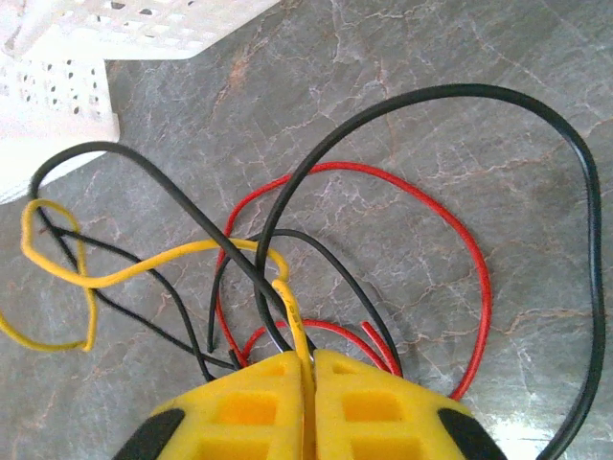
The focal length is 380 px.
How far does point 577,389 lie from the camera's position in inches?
4.98

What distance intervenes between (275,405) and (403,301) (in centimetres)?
10.0

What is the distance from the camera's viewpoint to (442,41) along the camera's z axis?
0.142 meters

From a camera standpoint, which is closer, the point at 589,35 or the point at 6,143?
the point at 589,35

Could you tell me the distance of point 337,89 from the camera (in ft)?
0.553

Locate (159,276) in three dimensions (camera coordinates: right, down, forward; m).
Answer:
(-0.100, 0.033, 0.248)

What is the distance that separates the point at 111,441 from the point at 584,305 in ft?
1.137

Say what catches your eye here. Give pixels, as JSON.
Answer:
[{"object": "red cable", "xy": [473, 249]}, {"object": "black cable", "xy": [546, 112]}, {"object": "yellow cable", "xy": [144, 268]}]

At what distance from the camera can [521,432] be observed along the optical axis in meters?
0.137

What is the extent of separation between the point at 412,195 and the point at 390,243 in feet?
0.073

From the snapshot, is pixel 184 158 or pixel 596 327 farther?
pixel 184 158

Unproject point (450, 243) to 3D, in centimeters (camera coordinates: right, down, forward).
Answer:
(5.5, 0.7, 14.6)

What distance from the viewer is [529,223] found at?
13.1 cm

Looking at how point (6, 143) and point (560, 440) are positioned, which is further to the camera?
point (6, 143)

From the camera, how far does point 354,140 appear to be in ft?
0.544

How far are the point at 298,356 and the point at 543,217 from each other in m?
0.100

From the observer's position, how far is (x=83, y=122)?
0.766ft

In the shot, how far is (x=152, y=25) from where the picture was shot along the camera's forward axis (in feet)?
0.503
